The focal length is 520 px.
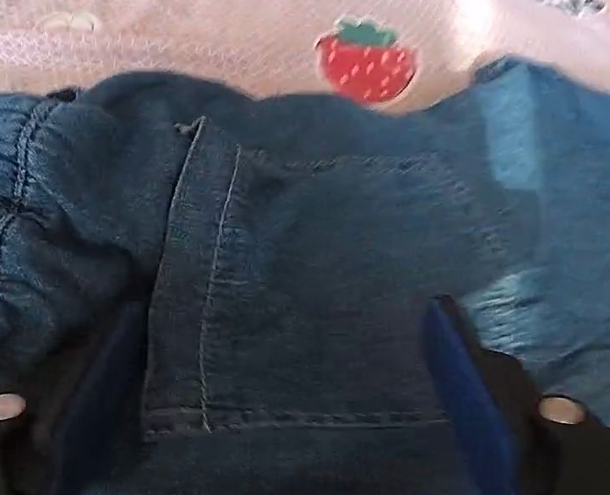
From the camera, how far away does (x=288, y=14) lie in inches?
10.14

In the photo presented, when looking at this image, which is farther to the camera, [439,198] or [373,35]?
[373,35]

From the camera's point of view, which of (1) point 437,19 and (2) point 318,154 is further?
(1) point 437,19

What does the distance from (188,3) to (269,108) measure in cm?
11.9

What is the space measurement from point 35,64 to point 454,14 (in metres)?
0.25

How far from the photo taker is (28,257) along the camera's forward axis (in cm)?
10.3

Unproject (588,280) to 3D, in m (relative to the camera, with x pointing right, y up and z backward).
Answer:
(0.106, -0.015, -0.174)

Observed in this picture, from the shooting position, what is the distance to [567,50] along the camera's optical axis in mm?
319

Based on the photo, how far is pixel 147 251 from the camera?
121 mm

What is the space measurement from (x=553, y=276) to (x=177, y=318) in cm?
12.7

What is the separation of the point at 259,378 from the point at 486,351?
5.3 cm

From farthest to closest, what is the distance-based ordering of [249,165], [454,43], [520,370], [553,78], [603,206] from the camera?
[454,43] → [553,78] → [603,206] → [249,165] → [520,370]

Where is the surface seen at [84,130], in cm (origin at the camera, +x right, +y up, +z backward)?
(-5.6, 2.9, -12.1)

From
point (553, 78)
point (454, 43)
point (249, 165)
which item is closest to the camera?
point (249, 165)

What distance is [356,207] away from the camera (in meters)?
0.15

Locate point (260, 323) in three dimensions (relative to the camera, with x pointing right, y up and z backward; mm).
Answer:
(-11, -19, -126)

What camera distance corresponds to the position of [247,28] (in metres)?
0.24

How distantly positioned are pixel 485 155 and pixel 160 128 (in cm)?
12.2

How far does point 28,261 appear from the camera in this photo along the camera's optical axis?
0.337 ft

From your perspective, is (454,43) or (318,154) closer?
(318,154)

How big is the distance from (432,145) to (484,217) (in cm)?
3.3

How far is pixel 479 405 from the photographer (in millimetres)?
83

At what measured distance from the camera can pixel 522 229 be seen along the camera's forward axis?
0.17 meters
